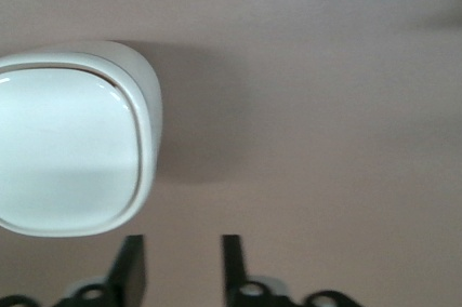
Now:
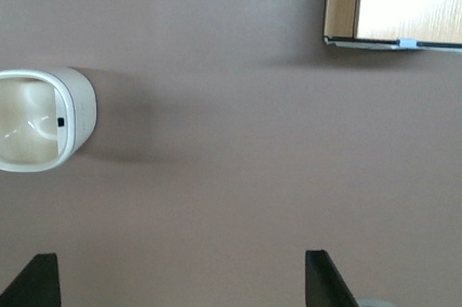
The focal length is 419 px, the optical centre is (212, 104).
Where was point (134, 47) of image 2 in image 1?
[218, 2]
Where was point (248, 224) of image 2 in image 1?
[382, 258]
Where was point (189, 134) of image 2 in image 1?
[302, 135]
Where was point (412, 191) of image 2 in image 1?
out of view
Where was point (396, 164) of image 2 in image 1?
out of view
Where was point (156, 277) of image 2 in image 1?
out of view
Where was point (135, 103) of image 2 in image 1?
[220, 91]
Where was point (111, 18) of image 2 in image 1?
out of view
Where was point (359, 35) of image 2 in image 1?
out of view
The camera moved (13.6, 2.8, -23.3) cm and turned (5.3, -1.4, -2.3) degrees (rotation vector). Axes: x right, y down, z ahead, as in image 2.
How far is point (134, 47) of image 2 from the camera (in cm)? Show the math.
Match in image 1: (218, 2)
Lens distortion: small
With the camera's turn undone = (218, 2) rotated by (-5.3, 1.4, 2.3) degrees = (231, 43)
Disparity in x = 231 - 134 = 97 px
Pixels from centre = 231 - 212 = 19 px
Depth = (focal length · move right - pixels from centre · move ahead) / disparity = (419 · 13.6 - 19 · (-23.3)) / 97 = (5698.4 - (-442.7)) / 97 = 6141.1 / 97 = 63.3 cm
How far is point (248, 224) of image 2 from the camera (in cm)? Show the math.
Match in image 1: (382, 258)
Lens distortion: small
With the camera's turn undone = (382, 258) rotated by (-5.3, 1.4, 2.3) degrees = (394, 313)
Disparity in x = 394 - 248 = 146 px
Pixels from centre = 394 - 212 = 182 px
Depth = (focal length · move right - pixels from centre · move ahead) / disparity = (419 · 13.6 - 182 · (-23.3)) / 146 = (5698.4 - (-4240.6)) / 146 = 9939 / 146 = 68.1 cm
